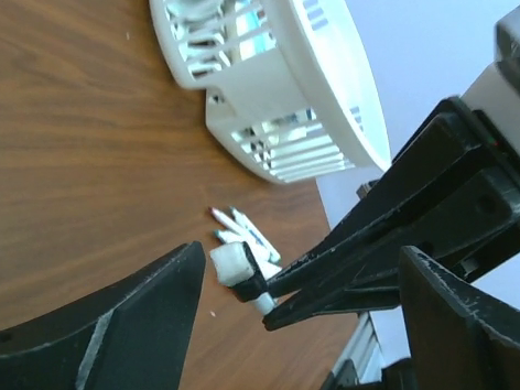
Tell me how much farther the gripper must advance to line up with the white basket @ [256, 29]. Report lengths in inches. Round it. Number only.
11
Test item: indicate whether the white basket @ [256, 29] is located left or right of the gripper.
left
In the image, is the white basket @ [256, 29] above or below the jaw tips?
above
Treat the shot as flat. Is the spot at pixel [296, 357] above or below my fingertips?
below
